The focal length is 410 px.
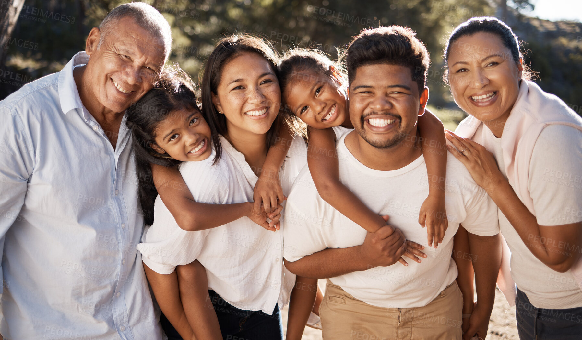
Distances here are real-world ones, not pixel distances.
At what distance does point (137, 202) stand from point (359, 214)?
49.9 inches

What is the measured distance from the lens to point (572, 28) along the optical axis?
56.4 ft

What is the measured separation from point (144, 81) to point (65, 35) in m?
8.39

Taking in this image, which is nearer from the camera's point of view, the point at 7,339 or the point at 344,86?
the point at 7,339

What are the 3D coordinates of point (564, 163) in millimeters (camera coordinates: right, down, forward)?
(1289, -31, 1915)

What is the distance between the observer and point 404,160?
230 centimetres

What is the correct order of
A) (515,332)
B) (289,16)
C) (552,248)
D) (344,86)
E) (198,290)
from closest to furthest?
(552,248)
(198,290)
(344,86)
(515,332)
(289,16)

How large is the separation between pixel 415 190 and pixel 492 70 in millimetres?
745

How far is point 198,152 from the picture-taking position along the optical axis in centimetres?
239

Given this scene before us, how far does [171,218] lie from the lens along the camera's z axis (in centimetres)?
229

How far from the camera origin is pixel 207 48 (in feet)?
37.2

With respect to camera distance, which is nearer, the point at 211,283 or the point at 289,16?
the point at 211,283

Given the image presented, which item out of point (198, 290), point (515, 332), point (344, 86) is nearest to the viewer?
point (198, 290)

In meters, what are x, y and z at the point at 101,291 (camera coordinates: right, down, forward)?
(-1.02, 0.66, 2.22)

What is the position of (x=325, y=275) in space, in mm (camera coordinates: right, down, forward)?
(197, 606, 2348)

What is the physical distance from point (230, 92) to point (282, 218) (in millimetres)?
821

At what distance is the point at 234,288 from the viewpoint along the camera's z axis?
8.10ft

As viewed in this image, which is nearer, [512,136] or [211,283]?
[512,136]

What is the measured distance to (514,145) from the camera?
211 cm

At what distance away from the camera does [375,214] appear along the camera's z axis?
7.29 ft

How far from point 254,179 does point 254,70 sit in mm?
661

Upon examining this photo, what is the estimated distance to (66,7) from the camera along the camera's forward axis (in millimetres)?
11305

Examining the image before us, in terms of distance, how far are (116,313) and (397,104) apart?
75.2 inches
